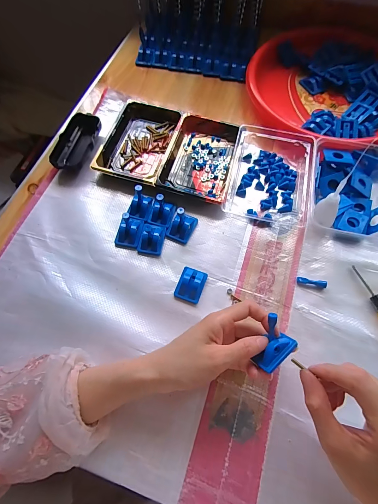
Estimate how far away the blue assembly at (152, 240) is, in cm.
38.8
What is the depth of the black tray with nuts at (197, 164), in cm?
44.1
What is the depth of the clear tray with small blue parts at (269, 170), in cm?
42.3
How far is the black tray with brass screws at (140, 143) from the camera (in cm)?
45.3
